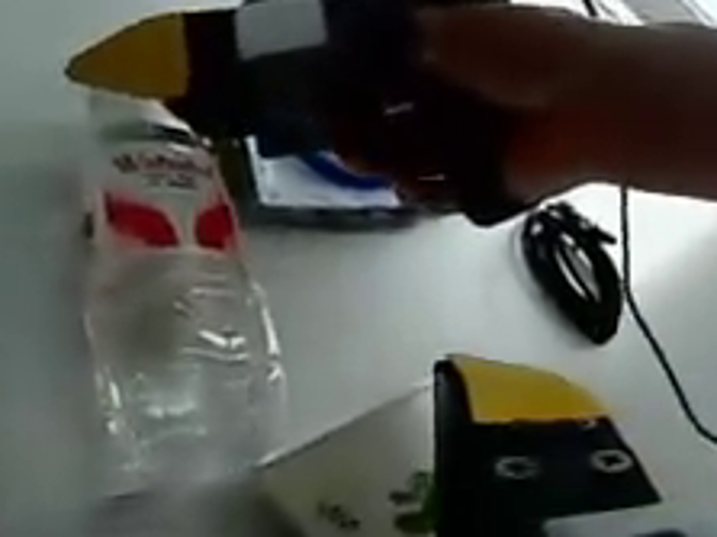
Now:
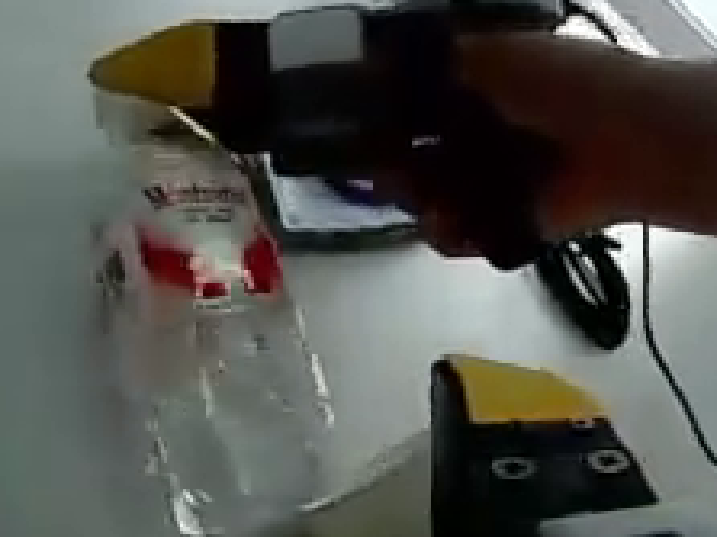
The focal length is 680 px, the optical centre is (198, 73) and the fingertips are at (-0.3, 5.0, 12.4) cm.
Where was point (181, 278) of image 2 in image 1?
[144, 237]
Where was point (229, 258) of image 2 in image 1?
[188, 220]
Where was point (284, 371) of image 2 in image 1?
[240, 332]
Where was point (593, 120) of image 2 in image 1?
[557, 89]
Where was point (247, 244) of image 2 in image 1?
[206, 208]
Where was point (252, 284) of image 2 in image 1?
[207, 242]
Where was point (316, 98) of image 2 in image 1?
[286, 83]
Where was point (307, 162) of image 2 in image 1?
[284, 143]
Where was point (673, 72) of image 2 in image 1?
[637, 37]
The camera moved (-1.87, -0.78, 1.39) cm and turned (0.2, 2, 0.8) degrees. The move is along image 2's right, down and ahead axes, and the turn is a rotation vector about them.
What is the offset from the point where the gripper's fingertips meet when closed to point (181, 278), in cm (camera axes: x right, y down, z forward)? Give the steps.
Same point in image 1: (144, 237)
Lens distortion: small
Without the rotation = (144, 237) rotated by (-0.2, -2, -0.8) degrees = (122, 241)
Shift in x = 122 − 181 = -59 px
Pixels from centre = 122 − 198 = -76 px
Depth = (focal length × move right − pixels from centre × move ahead) ÷ shift = (680 × (-1.87) − (-76) × 1.39) ÷ (-59) = (-1271.6 − (-105.64)) ÷ (-59) = -1165.96 ÷ (-59) = 19.8 cm
Right of the camera ≈ -0.5 cm
Down from the camera ≈ 6.1 cm
Offset = (right, down, depth) − fingertips = (-0.5, 6.1, 19.8) − (-0.3, 5.0, 12.4) = (-0.2, 1.1, 7.4) cm
Between the fingers? no
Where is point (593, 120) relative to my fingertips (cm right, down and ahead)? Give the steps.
Same point in image 1: (557, 89)
Lens distortion: too large to triangulate
Depth ≈ 20.2 cm
Right of the camera ≈ 13.4 cm
Down from the camera ≈ 1.6 cm
Offset = (right, down, depth) − fingertips = (13.4, 1.6, 20.2) − (-0.3, 5.0, 12.4) = (13.7, -3.4, 7.8) cm
Between the fingers? no
